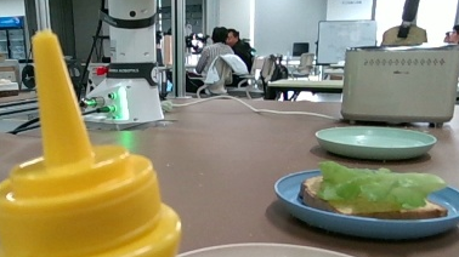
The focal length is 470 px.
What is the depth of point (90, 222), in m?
0.088
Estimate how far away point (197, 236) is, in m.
0.449
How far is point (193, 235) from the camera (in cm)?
45.3
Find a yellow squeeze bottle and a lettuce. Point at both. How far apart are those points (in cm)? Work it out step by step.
Yellow squeeze bottle: pixel (80, 212), depth: about 8.7 cm
Lettuce: pixel (369, 190), depth: about 45.7 cm
Offset in the image plane: about 20.6 cm
Depth offset = 45.7 - 8.7 = 37.0 cm
Straight-line distance = sqrt(offset in the image plane^2 + depth offset^2) = sqrt(20.6^2 + 37.0^2) = 42.3 cm
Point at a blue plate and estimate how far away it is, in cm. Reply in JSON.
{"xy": [458, 203], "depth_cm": 48.0}
